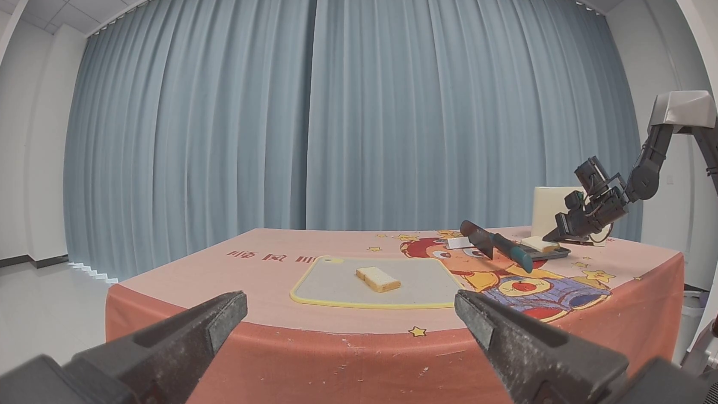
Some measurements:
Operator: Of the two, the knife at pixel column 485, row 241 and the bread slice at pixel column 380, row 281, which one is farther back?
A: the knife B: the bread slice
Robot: A: the knife
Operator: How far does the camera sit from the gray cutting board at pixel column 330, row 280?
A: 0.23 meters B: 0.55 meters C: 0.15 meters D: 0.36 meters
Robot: D: 0.36 meters
